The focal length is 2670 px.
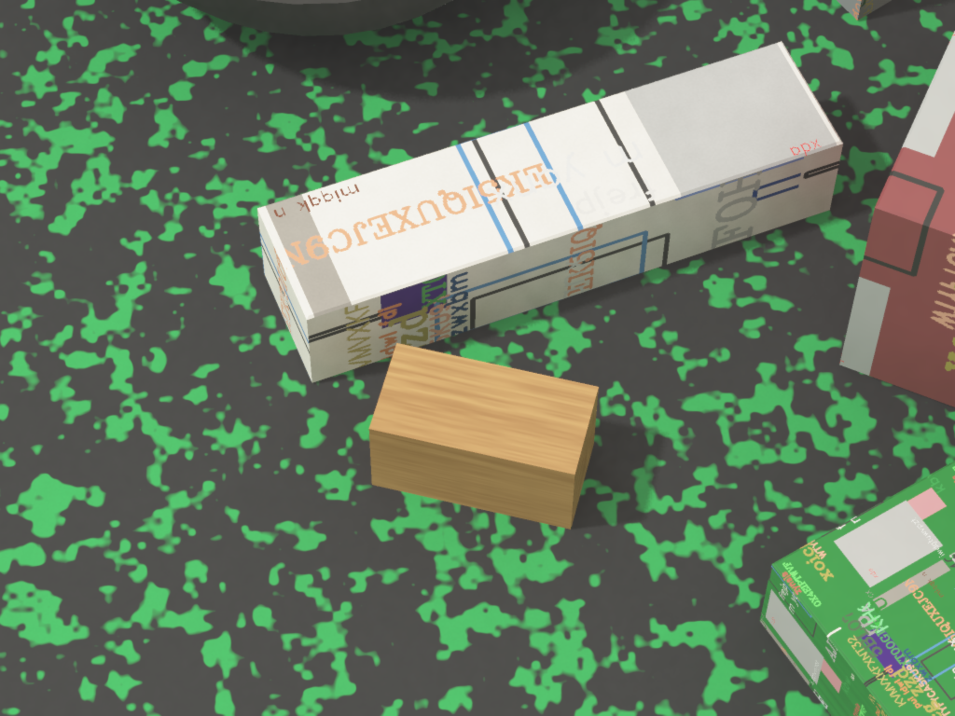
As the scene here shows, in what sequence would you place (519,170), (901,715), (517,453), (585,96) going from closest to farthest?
(901,715)
(517,453)
(519,170)
(585,96)

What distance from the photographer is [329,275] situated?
80.7cm

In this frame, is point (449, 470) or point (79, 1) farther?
point (79, 1)

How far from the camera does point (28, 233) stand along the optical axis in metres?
0.860

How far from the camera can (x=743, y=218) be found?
2.786 ft

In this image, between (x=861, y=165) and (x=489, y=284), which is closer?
(x=489, y=284)

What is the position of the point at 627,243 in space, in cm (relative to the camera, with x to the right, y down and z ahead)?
(4.7, -3.6, 83.4)

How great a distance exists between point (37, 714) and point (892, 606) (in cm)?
24.6

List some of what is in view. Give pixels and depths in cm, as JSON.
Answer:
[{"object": "box", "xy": [547, 209], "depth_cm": 82.0}]

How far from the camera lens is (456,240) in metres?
0.814

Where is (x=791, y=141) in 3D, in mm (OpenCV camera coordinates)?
(98, -68, 835)

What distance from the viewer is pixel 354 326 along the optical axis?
812 millimetres

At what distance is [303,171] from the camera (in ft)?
2.867

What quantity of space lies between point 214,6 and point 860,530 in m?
0.265

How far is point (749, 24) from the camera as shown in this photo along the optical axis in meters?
0.909

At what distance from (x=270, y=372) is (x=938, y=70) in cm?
22.4

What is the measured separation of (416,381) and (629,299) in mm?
91

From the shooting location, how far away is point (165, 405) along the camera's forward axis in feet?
2.706
